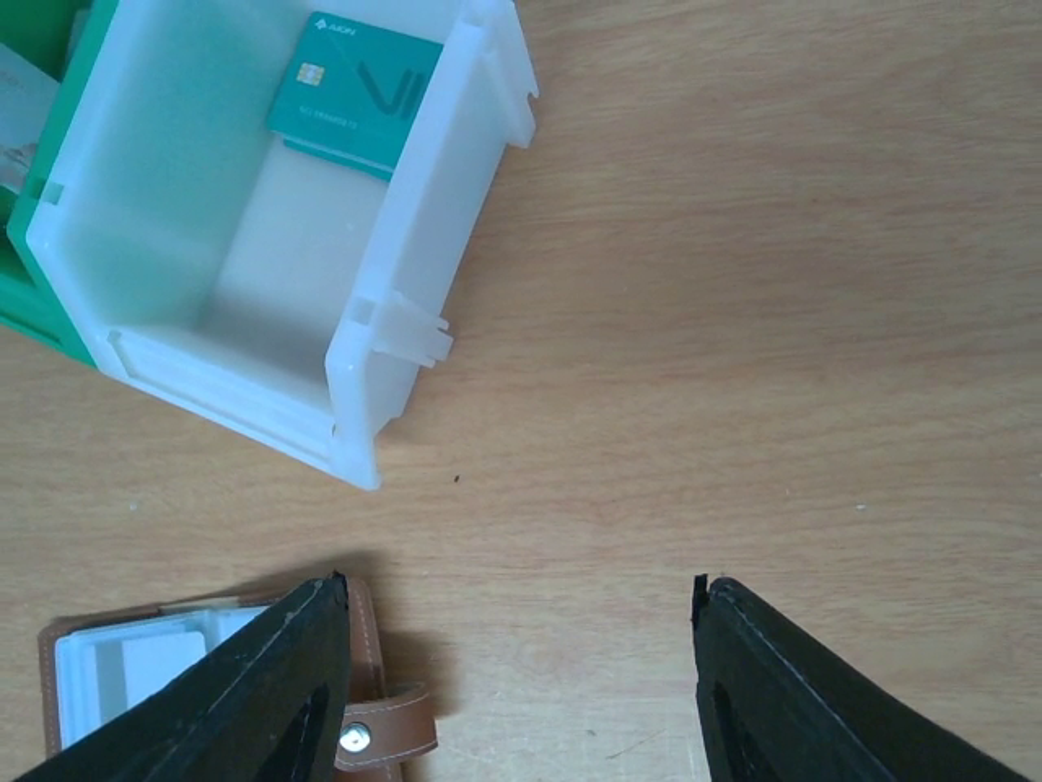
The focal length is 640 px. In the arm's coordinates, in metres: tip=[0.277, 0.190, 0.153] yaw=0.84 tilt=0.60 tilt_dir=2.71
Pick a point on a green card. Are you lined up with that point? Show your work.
Green card: pixel (355, 77)
Spot straight below the gripper: (599, 525)
Error right in the image ≈ -0.094 m
Error up in the image ≈ 0.176 m
Image right, in the arm's axes = (cos(yaw), sin(yaw)) = (cos(0.84), sin(0.84)) = (0.667, 0.745)
Image up, in the arm's axes = (-sin(yaw), cos(yaw)) = (-0.745, 0.667)
Move = error right * image right + error up * image up = -0.094 * (0.667, 0.745) + 0.176 * (-0.745, 0.667) = (-0.194, 0.047) m
Goal = tip + move = (0.277, 0.190) + (-0.194, 0.047) = (0.083, 0.237) m
Distance to move = sqrt((-0.194)^2 + 0.047^2) = 0.200 m
Lined up (within 0.02 m)? 0.200 >= 0.02, so no
